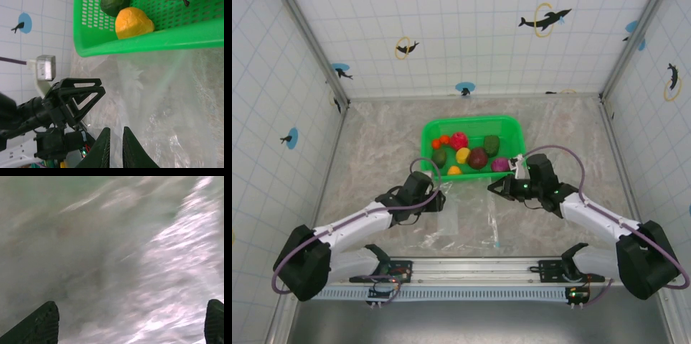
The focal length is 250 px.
[request] Should the TCP slide left or right to align with the bag at column 180, row 234?
[reply] Right, no doubt.
[request] What forward distance along the approach axis separates the fingertips from the bag at column 180, row 234?
[reply] 0.069 m ahead.
